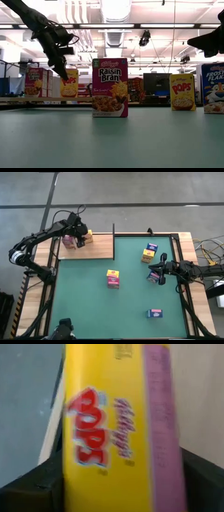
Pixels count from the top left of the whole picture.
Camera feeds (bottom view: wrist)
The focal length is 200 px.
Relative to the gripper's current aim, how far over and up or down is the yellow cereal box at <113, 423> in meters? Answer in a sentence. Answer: It needs 0.006 m to the left and 0.028 m up.
